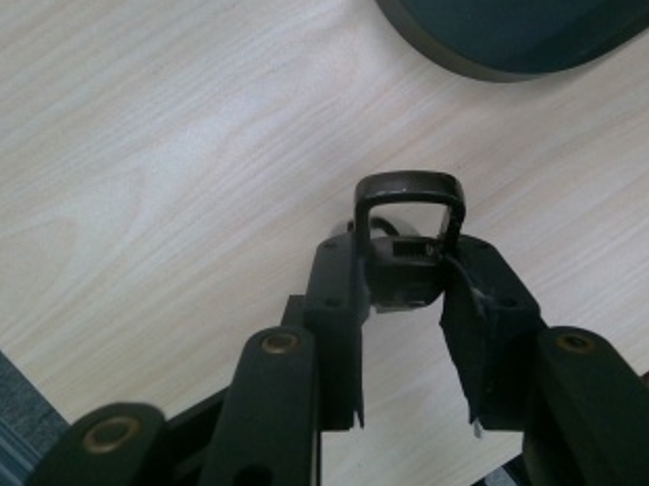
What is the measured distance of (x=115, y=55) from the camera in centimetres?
21.4

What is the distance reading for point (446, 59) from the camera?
205mm

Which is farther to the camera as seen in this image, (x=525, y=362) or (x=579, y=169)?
(x=579, y=169)

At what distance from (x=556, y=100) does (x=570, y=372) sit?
20.4 cm

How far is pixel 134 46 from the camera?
0.701 ft

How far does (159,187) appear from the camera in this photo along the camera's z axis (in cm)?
22.6

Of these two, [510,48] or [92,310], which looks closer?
[510,48]

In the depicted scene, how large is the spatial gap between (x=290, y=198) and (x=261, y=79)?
0.190 ft

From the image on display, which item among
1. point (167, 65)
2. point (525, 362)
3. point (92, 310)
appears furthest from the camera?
point (92, 310)

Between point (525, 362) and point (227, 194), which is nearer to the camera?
point (525, 362)

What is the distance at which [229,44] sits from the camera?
21.4cm

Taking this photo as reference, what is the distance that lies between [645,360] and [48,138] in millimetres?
342

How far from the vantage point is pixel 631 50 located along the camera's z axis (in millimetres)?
219

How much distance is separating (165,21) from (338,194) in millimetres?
112

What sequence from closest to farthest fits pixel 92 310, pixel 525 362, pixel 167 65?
pixel 525 362
pixel 167 65
pixel 92 310

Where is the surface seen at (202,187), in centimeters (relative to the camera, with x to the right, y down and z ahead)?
(-5.9, -2.7, 22.6)

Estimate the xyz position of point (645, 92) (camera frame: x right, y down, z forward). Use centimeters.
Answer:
(16.9, -7.9, 22.3)

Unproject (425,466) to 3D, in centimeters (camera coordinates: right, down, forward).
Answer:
(6.0, 13.2, 26.2)

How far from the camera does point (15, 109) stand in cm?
21.8

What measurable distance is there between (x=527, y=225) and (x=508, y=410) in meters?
0.178

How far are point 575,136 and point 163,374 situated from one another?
251 mm

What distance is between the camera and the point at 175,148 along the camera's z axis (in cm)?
22.3

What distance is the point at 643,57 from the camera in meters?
0.220
